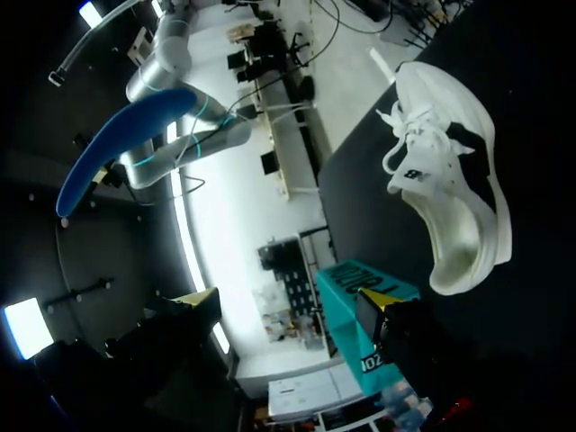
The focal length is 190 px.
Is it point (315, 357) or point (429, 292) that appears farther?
point (315, 357)

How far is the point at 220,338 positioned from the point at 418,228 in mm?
3447

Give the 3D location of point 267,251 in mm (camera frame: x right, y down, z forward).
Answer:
(-313, 464, 2838)

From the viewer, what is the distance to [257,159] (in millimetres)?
3137

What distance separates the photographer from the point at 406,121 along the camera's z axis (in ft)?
0.553

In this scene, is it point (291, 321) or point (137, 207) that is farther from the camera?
point (291, 321)

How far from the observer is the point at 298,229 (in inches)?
124.69

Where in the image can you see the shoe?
(451,198)

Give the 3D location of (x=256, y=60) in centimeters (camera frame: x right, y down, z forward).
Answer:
(-51.1, -259.4, 223.9)

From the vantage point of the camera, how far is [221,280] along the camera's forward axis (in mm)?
3142

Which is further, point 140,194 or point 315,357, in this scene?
point 315,357

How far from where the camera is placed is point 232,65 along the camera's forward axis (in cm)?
297.1

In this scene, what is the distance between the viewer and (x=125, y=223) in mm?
2116

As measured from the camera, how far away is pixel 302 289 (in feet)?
9.297

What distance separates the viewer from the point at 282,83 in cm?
319.6

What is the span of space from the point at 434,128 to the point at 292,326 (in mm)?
3692

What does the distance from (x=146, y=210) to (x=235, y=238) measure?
1733 mm

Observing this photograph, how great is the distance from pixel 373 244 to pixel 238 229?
2846 mm
